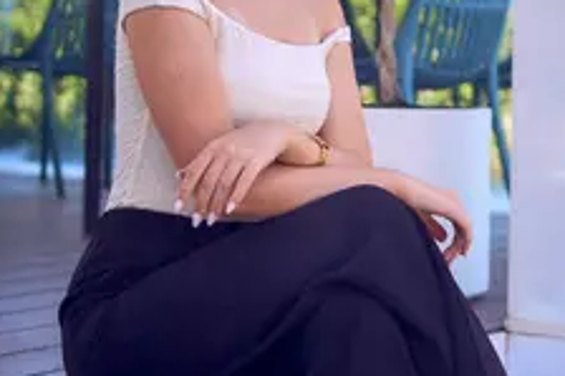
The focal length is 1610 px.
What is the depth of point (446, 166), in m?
3.297
